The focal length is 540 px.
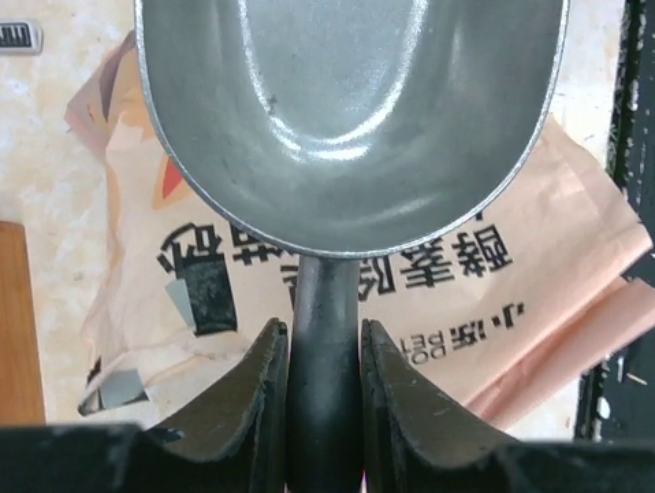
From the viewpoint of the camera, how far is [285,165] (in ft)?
0.40

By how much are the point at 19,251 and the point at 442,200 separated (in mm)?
352

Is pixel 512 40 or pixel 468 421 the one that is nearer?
pixel 468 421

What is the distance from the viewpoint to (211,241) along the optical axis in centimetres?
22.9

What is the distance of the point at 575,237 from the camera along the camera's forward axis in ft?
0.71

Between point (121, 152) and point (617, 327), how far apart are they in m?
0.22

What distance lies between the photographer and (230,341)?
0.22m

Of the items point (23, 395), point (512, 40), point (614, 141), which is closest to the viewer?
point (512, 40)

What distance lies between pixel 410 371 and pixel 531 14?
0.08 m

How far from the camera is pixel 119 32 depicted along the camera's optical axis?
38.1 centimetres

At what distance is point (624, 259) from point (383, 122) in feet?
0.41

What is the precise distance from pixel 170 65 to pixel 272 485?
8.0 centimetres

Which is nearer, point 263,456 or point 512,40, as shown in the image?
point 263,456

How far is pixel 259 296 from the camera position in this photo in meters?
0.23

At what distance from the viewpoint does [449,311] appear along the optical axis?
22.9 cm

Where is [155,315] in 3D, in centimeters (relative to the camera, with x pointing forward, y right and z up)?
(21.7, -7.0, -2.8)

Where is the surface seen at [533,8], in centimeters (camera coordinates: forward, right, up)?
(10.8, 4.1, 4.8)

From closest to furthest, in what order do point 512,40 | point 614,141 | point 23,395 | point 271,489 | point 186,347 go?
point 271,489 < point 512,40 < point 186,347 < point 614,141 < point 23,395

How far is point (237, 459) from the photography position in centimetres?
6.1

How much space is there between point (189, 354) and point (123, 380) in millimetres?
59

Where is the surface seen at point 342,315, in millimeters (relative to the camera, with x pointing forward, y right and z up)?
(124, 3, -16)

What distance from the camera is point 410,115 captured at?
5.01 inches

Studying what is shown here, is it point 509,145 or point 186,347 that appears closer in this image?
point 509,145
